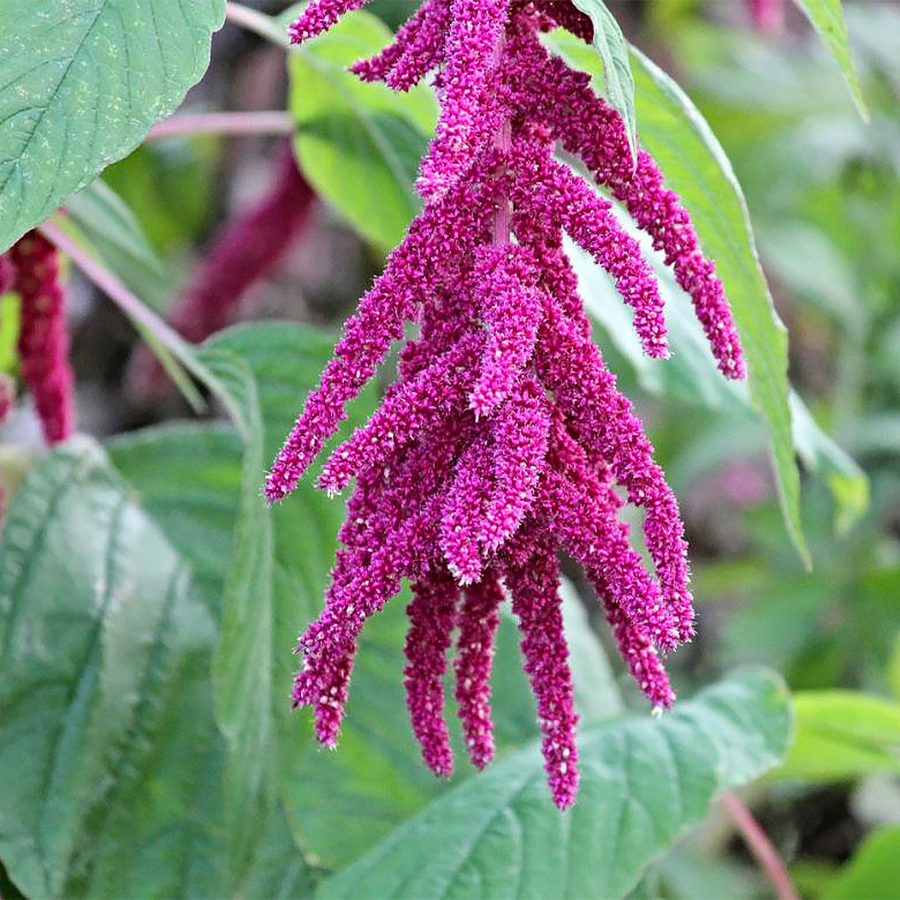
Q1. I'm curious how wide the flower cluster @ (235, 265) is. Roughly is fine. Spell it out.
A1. three centimetres

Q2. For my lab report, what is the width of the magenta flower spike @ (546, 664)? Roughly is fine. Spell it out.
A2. one centimetre

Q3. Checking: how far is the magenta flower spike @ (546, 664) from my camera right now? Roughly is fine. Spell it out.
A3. fifty-six centimetres

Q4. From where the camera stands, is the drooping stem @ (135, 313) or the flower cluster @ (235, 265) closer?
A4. the drooping stem

